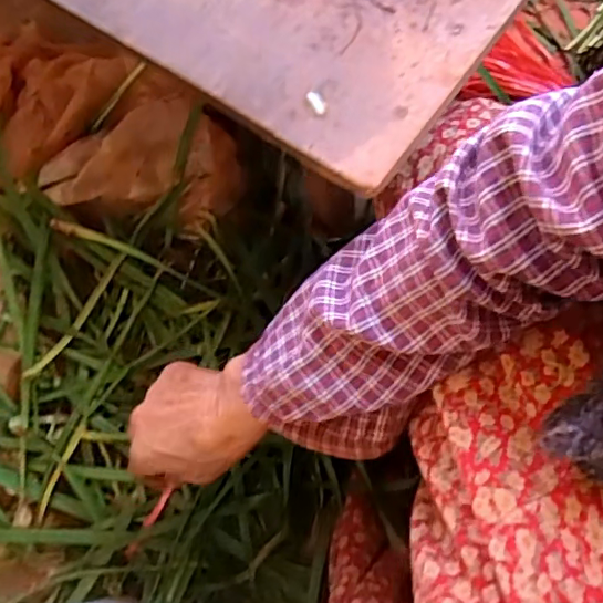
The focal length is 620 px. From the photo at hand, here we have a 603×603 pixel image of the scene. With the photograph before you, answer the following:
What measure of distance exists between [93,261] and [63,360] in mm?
99

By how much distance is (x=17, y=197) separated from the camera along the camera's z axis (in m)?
0.644

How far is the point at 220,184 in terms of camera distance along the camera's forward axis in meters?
0.677

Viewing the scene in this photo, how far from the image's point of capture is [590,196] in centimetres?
22.9

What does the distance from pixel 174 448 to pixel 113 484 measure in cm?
22.0

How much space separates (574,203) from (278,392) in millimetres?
208

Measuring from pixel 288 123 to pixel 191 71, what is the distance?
71mm

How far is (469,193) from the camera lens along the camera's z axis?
0.292 metres

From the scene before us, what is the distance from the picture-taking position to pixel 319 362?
36.3 cm

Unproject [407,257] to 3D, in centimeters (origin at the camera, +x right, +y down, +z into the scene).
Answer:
(5.6, -2.4, 31.8)

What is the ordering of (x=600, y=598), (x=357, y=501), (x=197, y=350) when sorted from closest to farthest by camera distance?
(x=600, y=598), (x=357, y=501), (x=197, y=350)

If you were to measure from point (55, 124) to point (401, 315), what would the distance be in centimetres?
49.4

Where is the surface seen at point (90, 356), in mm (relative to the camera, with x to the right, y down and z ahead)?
(-196, 47, 640)

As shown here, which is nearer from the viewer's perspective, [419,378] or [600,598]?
[600,598]

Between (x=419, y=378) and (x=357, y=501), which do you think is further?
(x=357, y=501)

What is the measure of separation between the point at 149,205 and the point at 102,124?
4.23 inches

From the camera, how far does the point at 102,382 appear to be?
629 mm

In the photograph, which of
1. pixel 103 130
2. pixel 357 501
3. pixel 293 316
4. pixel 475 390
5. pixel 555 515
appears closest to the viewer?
pixel 555 515

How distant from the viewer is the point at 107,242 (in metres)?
0.656

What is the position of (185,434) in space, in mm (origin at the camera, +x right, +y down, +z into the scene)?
(-74, 84, 444)

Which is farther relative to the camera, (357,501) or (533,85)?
(533,85)

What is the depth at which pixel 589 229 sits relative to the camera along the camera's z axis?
228 mm

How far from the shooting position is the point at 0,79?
68.5cm
